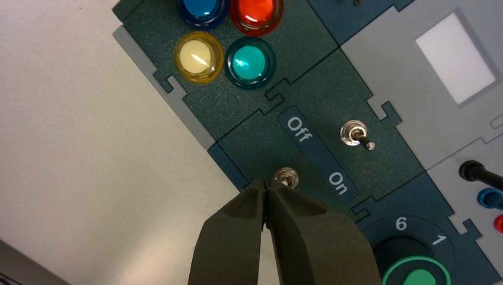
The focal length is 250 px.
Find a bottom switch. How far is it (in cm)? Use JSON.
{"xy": [286, 176], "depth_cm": 17.5}
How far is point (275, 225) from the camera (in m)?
0.118
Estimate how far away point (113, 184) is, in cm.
29.0
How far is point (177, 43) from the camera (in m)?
0.164
